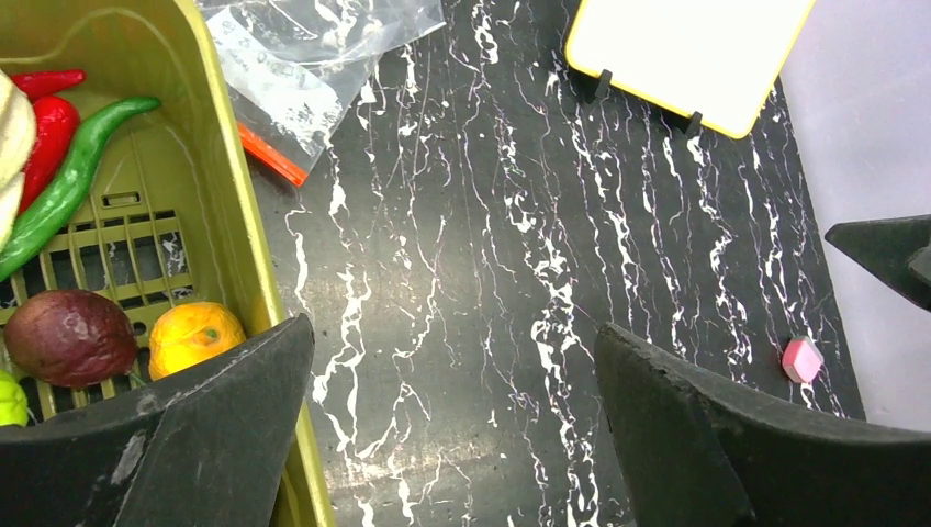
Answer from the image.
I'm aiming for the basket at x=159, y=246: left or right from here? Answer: Left
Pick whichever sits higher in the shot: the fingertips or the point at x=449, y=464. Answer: The fingertips
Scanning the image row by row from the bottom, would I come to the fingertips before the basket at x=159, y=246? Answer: Yes
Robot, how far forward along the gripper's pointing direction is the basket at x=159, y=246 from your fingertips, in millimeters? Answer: 141 millimeters
